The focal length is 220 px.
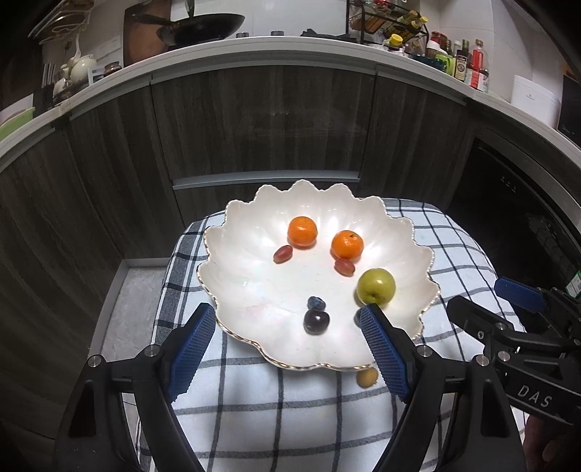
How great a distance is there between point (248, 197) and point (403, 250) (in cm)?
50.2

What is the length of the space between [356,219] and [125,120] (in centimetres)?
66.1

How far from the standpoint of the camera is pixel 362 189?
68.6cm

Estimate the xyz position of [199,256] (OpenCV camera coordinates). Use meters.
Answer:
(-0.133, 0.014, 0.317)

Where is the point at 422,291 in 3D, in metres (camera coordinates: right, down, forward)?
(0.157, 0.052, 0.223)

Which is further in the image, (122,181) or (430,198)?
(430,198)

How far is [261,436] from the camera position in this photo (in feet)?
0.515

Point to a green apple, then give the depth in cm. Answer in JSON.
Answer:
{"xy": [376, 286], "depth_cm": 23.6}

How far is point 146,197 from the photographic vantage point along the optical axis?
62.9 cm

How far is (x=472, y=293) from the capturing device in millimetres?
267

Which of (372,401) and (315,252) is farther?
(315,252)

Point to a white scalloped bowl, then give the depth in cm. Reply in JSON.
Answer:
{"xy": [254, 290], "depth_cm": 27.3}

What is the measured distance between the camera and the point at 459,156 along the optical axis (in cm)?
57.3

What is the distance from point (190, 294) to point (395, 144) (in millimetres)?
662

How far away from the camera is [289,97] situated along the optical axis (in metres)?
0.470

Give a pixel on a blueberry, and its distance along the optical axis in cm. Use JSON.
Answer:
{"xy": [316, 302], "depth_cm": 24.7}

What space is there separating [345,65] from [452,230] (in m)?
0.466

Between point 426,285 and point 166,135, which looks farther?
point 166,135

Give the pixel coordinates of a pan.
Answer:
(196, 27)

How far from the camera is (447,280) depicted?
0.292 meters

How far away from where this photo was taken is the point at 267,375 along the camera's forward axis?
0.677ft
